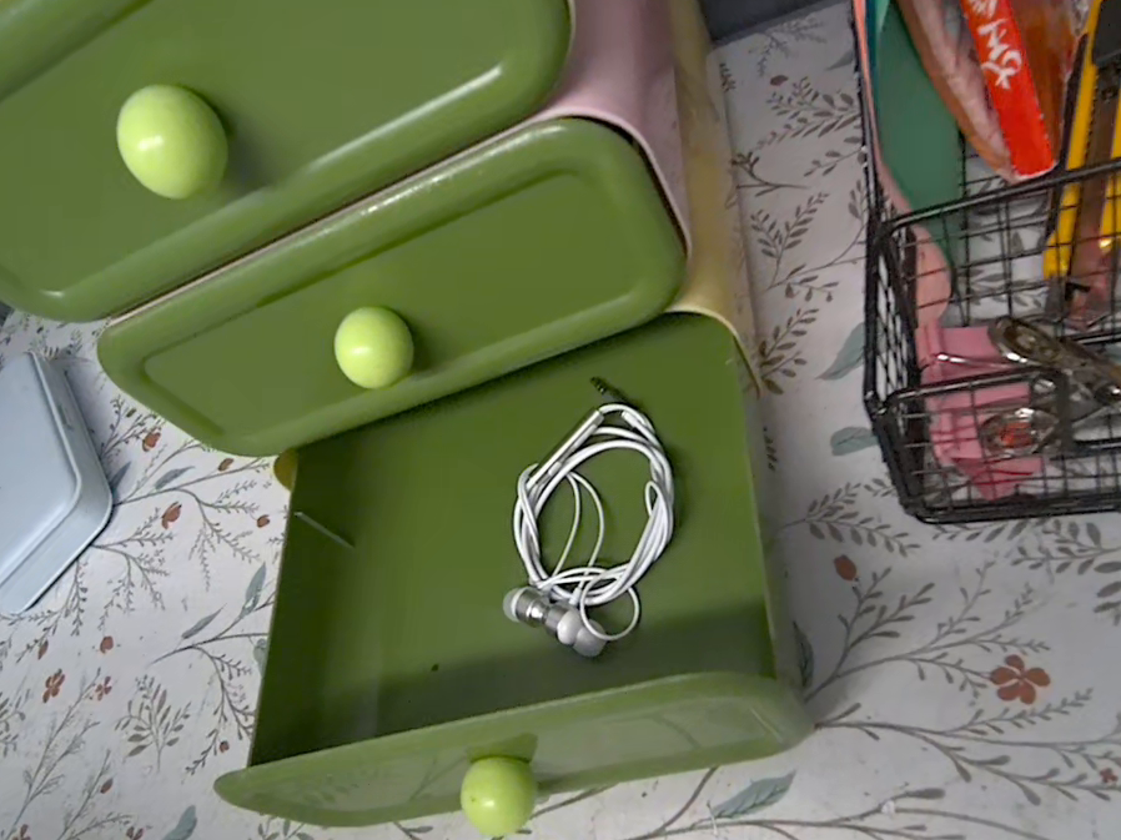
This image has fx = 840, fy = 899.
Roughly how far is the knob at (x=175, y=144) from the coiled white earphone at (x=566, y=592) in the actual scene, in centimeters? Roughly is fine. 18 cm
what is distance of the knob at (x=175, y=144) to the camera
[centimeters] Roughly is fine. 20 cm
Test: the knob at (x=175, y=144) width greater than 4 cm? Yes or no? no
